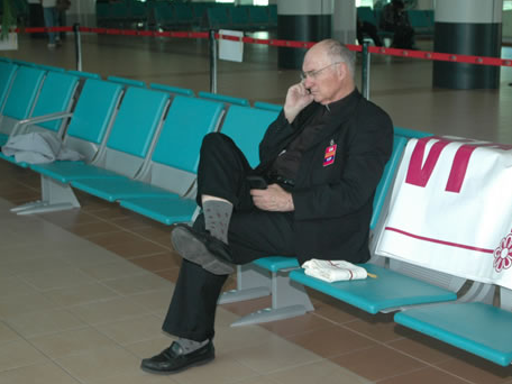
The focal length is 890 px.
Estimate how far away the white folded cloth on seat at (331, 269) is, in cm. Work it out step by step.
Opposite edges: (303, 270), (367, 272)
True span: about 24.0 cm
Span in the image = sqrt((367 - 303)^2 + (272 - 270)^2) = 64 px
Distance from the camera = focal length * true span / span in the image = 890 * 24.0 / 64 = 333.8 cm
